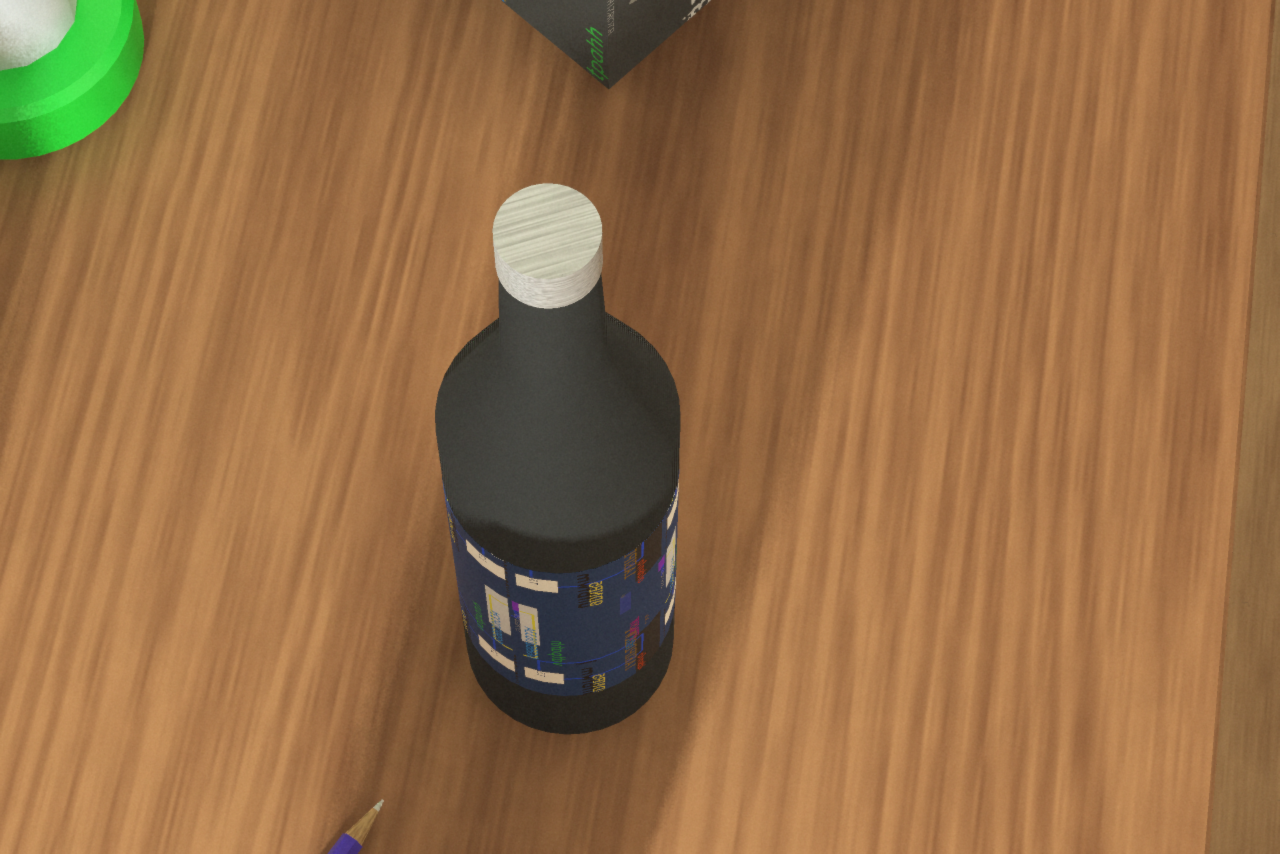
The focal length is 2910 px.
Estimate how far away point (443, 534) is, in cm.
108.4
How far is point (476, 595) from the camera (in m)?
0.966
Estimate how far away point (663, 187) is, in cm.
114.9
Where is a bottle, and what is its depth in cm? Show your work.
Position in the image: (561, 481)
Opposite edges: (439, 459), (678, 459)
Size in pixels = 678 − 439 = 239 px
Actual size ≈ 7.3 cm
Depth = focal length × actual size ÷ size in pixels = 2910 × 7.3 ÷ 239 = 88.9 cm
